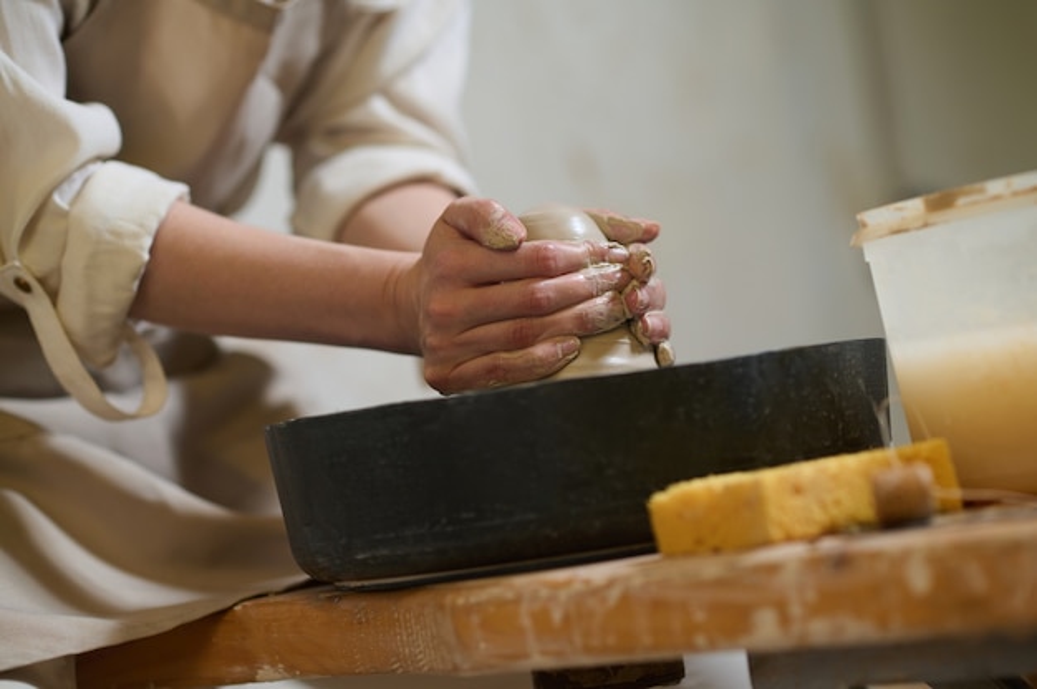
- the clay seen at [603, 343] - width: 91 mm
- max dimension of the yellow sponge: 145 mm
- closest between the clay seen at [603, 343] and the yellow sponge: the yellow sponge
